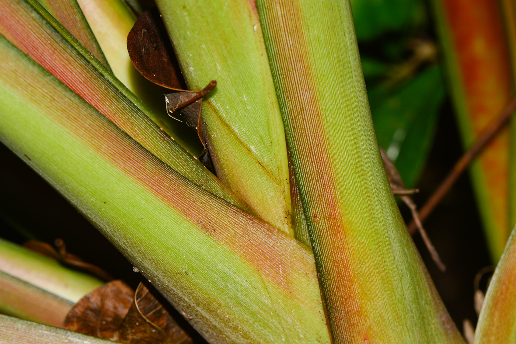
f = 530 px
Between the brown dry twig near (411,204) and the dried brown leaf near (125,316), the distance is 13.8 cm.
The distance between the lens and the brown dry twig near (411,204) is 25.1 cm.
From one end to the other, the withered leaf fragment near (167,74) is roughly 6.0 cm.
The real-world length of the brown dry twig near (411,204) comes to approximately 6.5 cm.
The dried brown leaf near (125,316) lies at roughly 21.3 cm from the camera.
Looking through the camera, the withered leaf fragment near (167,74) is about 19.3 cm away.
